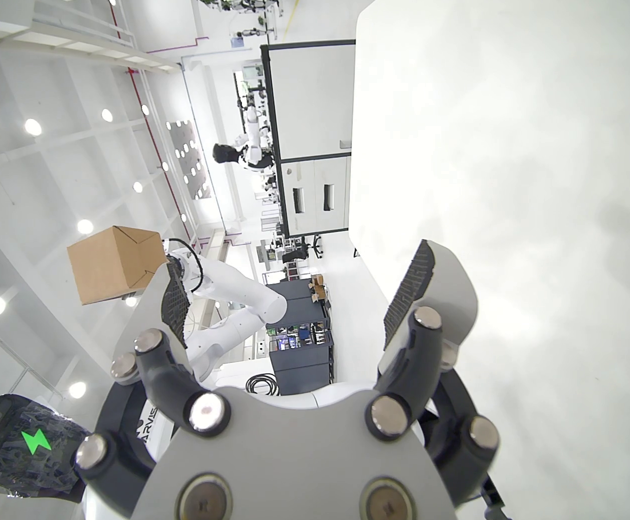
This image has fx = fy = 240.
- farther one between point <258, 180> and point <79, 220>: point <258, 180>
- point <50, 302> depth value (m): 2.79
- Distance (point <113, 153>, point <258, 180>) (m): 2.82
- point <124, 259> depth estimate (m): 0.28
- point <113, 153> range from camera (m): 3.91
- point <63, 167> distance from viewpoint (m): 3.01
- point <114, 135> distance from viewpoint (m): 3.96
